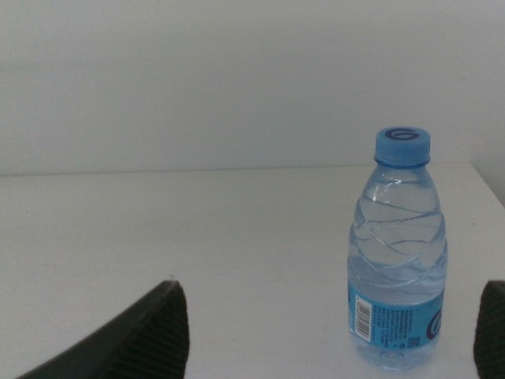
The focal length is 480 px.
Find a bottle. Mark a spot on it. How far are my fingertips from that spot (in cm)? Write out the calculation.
Where the fingertips would meet: at (333, 315), depth ≈ 11.9 cm
Bottle: at (397, 259), depth ≈ 28.0 cm
Ahead = object depth - fingertip depth = 28.0 - 11.9 = 16.1 cm
Right of the fingertips ≈ 4.6 cm
Down from the fingertips ≈ 1.0 cm
Straight-line distance = √(ahead² + right² + down²) = √(16.1² + 4.6² + 1.0²) = 16.8 cm
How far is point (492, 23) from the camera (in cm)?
55.1
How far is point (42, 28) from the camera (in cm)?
56.9
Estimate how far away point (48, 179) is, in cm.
62.4
